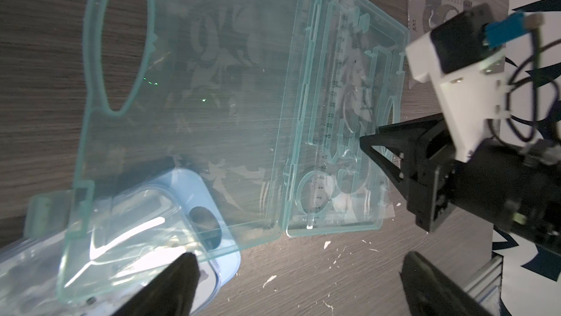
Is the gripper lined up with the light-blue plastic ruler-set tray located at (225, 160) to within 1 inch? Return a boolean.
Answer:
false
Depth of the light-blue plastic ruler-set tray from the viewer, in inches? Digits only.
Answer:
7.5
